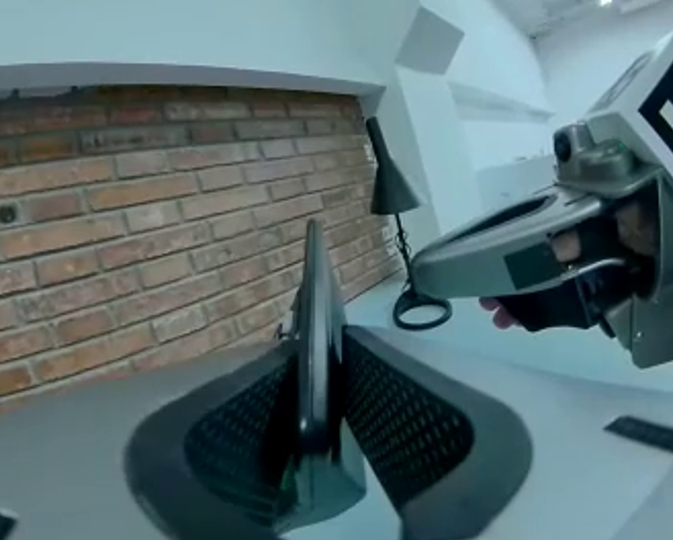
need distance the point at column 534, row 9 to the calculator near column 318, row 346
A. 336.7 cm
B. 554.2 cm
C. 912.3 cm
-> B
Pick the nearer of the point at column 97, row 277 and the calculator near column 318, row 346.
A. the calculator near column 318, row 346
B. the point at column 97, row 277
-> A
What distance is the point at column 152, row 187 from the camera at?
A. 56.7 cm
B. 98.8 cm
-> A
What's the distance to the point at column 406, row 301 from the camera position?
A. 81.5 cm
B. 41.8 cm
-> A
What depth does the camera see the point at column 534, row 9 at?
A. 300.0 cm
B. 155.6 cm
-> A
